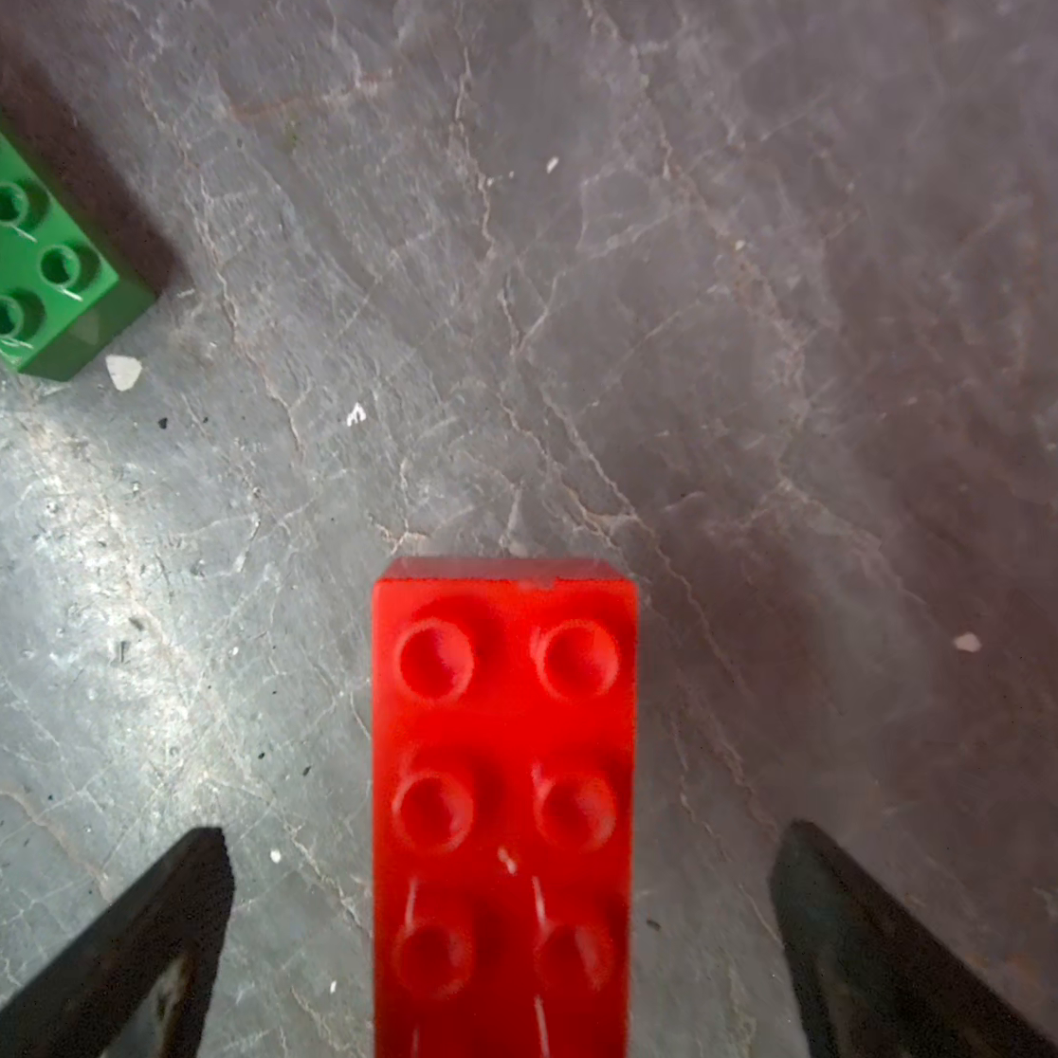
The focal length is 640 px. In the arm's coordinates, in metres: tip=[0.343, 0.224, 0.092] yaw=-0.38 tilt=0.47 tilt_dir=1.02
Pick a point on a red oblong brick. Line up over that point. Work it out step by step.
Red oblong brick: pixel (503, 789)
Where the gripper would land: (497, 872)
Offset right in the picture ≈ -0.001 m
Offset up in the picture ≈ 0.020 m
Picture right, in the arm's axes = (cos(yaw), sin(yaw)) = (cos(-0.38), sin(-0.38)) = (0.929, -0.371)
Picture up, in the arm's axes = (-sin(yaw), cos(yaw)) = (0.371, 0.929)
Move = offset right × picture right + offset up × picture up = -0.001 × (0.929, -0.371) + 0.020 × (0.371, 0.929) = (0.006, 0.019) m
Target = tip + move = (0.343, 0.224) + (0.006, 0.019) = (0.349, 0.243) m
Length of the move = √(0.006² + 0.019²) = 0.01992 m
Lined up already (within 0.02 m)? 0.01992 < 0.02, so yes
